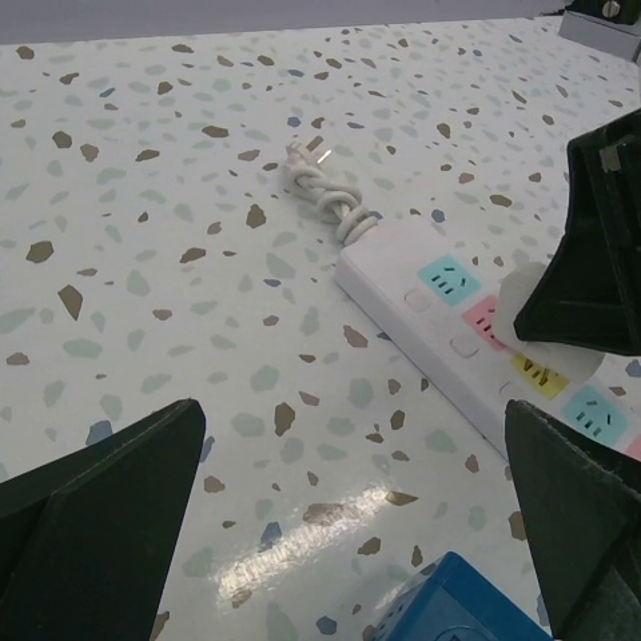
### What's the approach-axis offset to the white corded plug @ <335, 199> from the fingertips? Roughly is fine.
Roughly 26cm.

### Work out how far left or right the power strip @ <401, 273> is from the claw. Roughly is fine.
2cm to the right to line up with the power strip @ <401, 273>.

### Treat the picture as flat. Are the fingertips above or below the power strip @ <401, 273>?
The fingertips appear below the power strip @ <401, 273> in the picture.

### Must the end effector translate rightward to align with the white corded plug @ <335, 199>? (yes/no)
No.

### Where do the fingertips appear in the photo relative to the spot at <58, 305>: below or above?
In the photo, the fingertips are below the spot at <58, 305>.

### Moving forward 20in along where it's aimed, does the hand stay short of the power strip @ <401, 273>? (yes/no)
No.

